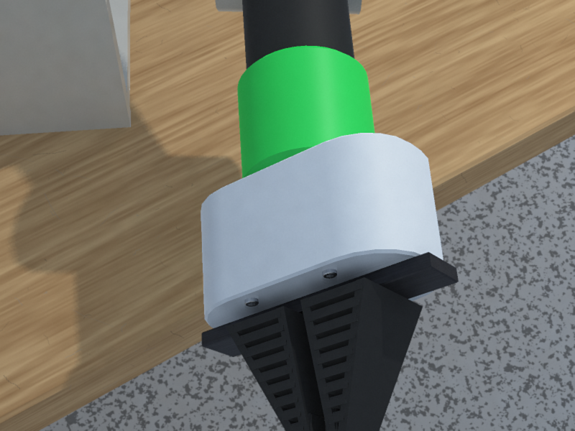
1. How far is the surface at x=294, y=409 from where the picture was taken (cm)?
35.0
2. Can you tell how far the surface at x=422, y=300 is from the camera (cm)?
141.5
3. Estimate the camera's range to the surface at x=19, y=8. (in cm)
48.7
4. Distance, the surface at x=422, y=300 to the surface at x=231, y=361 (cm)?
27.5
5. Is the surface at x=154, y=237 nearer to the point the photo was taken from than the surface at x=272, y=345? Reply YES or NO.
NO
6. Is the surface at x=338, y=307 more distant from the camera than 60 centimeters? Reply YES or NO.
NO
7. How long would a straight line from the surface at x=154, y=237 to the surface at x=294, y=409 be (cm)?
19.6
